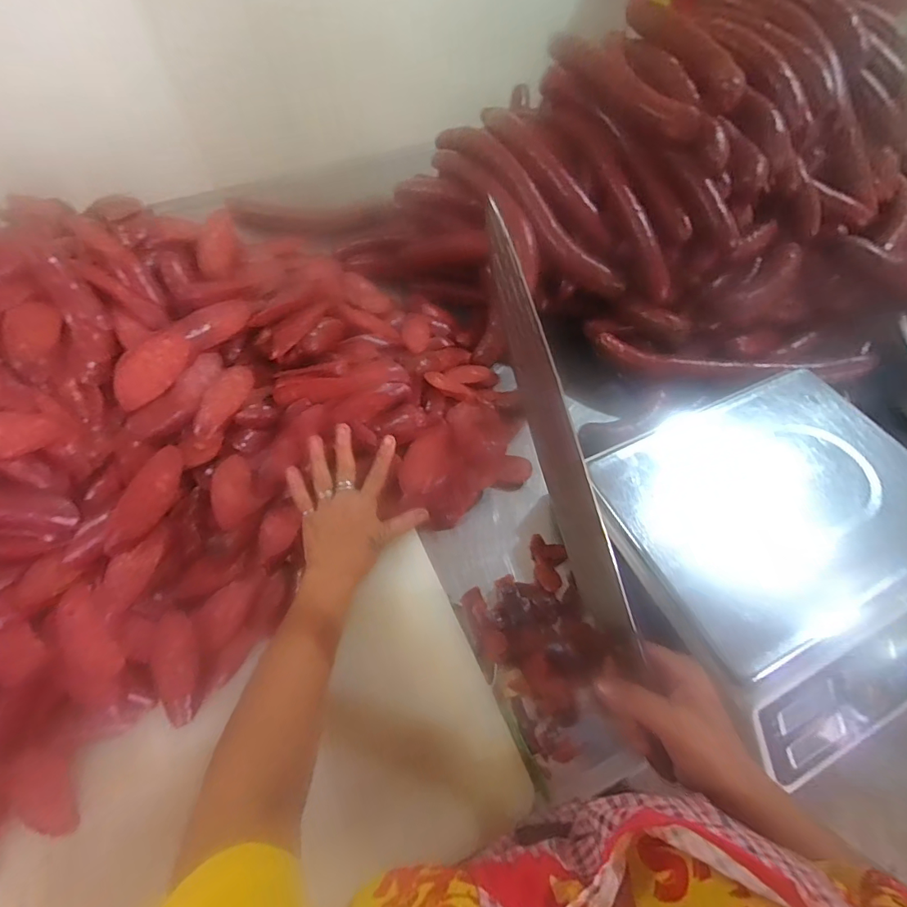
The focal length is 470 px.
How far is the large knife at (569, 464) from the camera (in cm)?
32.3
